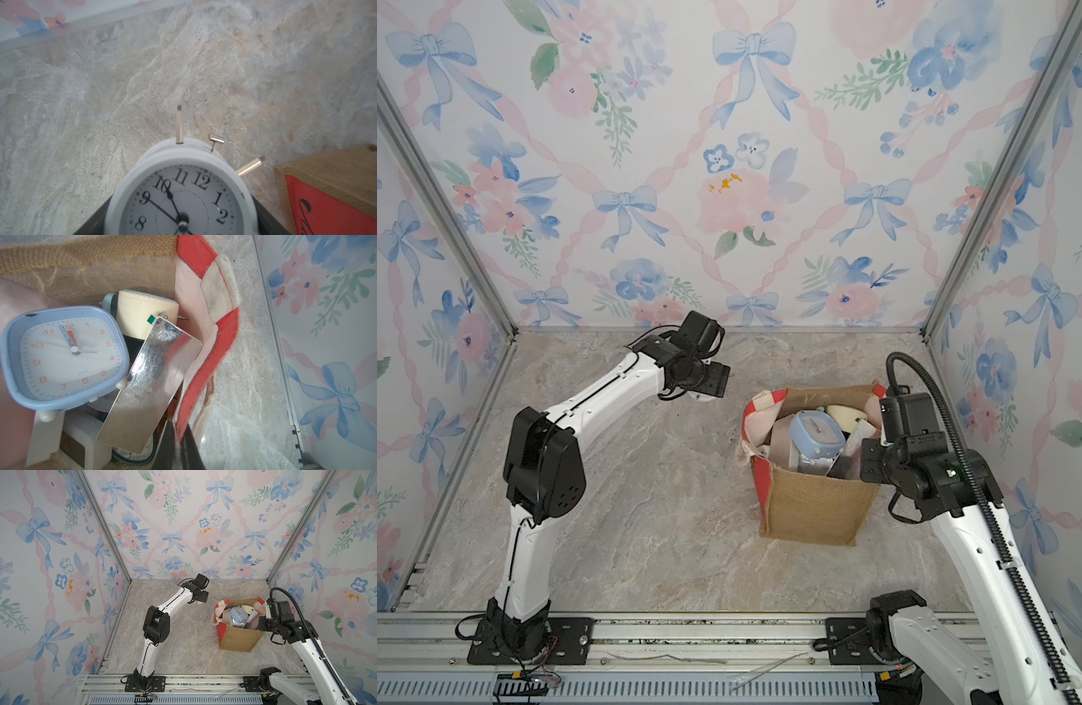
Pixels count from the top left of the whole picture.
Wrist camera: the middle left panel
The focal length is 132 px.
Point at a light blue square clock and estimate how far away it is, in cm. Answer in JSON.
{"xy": [61, 356], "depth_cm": 12.5}
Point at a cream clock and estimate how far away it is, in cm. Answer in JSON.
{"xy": [143, 310], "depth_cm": 16.2}
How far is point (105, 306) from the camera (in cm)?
17.4
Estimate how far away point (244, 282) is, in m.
0.375
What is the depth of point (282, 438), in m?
0.312
